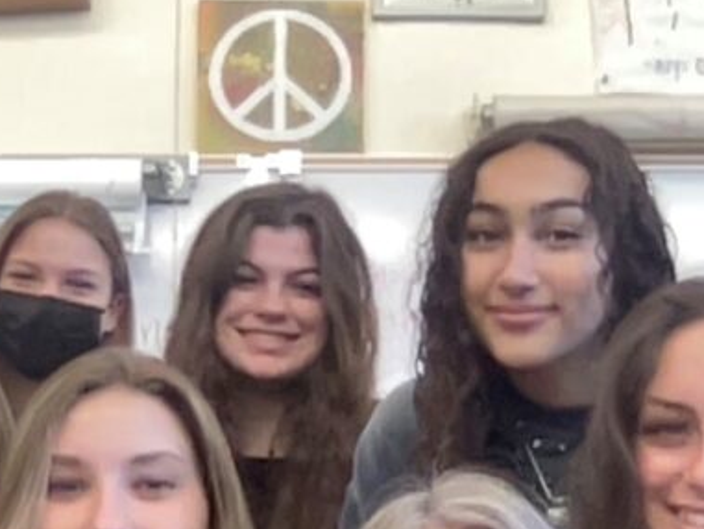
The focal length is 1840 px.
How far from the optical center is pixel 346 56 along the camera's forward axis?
11.6 ft

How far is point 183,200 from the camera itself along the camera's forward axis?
11.0ft

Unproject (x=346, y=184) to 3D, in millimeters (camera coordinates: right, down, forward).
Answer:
(-10, -146, 3385)

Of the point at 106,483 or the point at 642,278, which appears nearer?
the point at 106,483

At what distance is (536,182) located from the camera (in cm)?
224

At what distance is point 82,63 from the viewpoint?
3543 millimetres

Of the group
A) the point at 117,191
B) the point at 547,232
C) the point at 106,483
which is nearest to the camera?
the point at 106,483

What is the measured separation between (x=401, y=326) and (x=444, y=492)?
167 cm

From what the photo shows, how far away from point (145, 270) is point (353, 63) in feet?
1.88

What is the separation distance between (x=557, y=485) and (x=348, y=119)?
148 cm

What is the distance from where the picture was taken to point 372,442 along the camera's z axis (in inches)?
90.5

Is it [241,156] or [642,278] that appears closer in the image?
[642,278]

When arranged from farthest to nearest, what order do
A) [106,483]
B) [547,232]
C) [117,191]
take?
[117,191]
[547,232]
[106,483]

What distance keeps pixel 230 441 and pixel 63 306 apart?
29 cm

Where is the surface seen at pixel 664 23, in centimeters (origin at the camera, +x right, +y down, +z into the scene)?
(60, -46, 356)

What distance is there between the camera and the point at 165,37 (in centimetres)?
355

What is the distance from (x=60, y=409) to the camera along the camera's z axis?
1.88m

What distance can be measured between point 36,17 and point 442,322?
5.15ft

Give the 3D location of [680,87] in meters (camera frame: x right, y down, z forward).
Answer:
(0.62, -0.33, 3.53)

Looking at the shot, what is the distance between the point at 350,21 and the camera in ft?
11.6

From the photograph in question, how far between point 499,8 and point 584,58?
189 millimetres

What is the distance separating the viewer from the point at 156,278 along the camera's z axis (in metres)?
3.33
